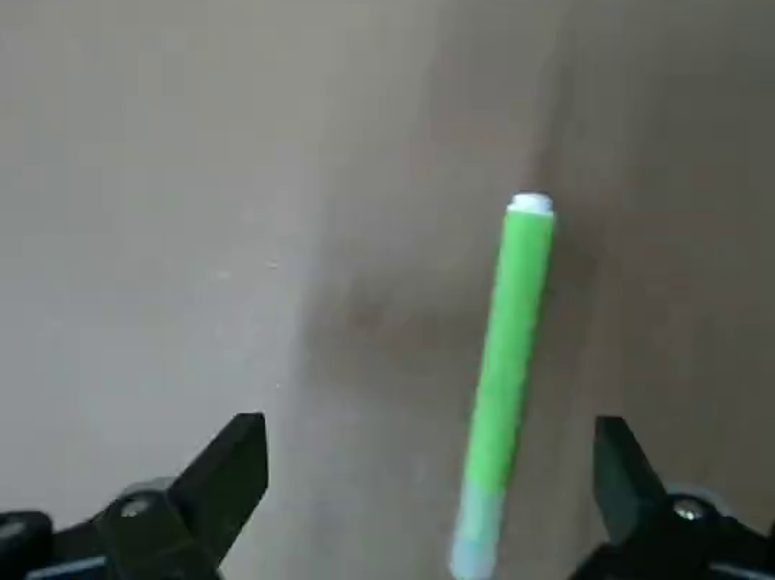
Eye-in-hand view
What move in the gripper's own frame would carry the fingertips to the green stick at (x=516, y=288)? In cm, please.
2.4 right; 3.5 up; 1.6 forward
